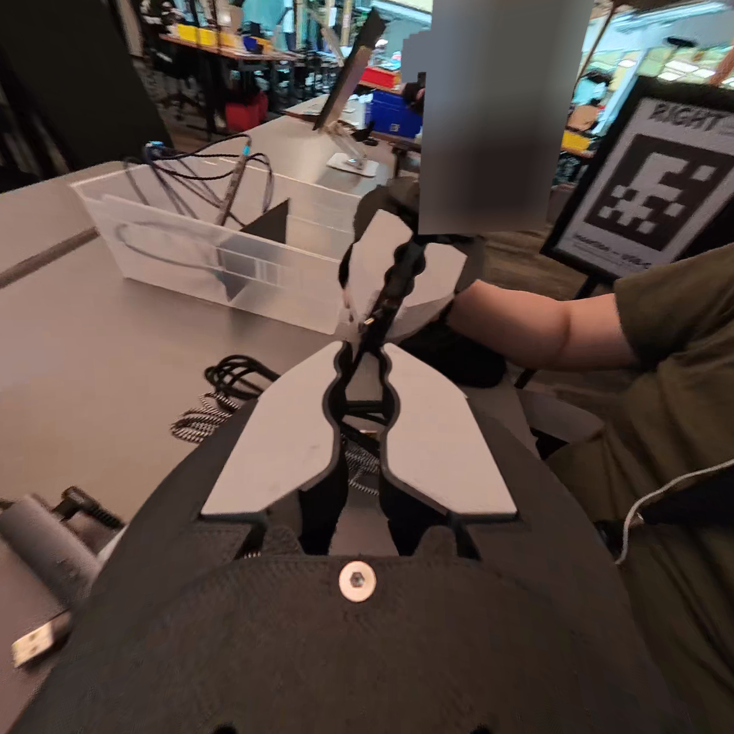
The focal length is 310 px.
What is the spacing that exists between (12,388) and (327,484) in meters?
0.329

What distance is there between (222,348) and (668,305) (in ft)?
1.536

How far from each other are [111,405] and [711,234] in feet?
2.879

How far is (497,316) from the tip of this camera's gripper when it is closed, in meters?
0.267

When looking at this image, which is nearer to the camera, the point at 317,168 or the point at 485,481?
the point at 485,481

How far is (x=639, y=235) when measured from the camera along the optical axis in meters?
0.591

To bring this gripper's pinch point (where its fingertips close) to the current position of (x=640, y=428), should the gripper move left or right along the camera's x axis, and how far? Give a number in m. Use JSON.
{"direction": "right", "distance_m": 0.279}

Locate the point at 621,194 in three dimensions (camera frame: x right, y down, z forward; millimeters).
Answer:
(483, -327, 585)

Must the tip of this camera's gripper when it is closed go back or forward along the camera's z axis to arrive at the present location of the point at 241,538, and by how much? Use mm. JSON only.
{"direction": "back", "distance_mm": 84}

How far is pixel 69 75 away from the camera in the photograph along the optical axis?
66.8 centimetres

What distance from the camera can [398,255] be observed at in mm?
191

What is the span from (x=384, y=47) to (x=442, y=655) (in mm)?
6352

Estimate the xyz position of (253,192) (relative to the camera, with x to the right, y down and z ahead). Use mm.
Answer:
(-173, -266, 469)

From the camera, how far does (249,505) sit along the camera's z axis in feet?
0.214

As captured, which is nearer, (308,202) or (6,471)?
(6,471)

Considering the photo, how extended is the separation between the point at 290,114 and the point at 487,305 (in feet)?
5.799

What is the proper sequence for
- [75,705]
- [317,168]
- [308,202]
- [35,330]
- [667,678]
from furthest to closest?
[317,168], [308,202], [35,330], [667,678], [75,705]

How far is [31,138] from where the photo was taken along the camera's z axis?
5.678 ft

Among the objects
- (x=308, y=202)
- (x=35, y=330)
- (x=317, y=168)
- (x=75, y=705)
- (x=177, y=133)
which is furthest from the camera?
(x=177, y=133)

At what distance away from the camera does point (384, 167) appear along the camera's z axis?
1180 millimetres

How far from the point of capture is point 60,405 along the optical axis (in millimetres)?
246

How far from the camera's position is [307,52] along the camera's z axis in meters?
4.696

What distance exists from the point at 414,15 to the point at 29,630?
23.195 ft

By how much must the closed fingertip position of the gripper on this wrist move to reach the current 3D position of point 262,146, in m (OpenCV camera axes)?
(-0.353, -0.731, 0.893)

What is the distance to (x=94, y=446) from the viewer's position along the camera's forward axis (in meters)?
0.230

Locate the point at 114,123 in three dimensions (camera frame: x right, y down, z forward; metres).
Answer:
(-0.637, -0.614, 0.776)
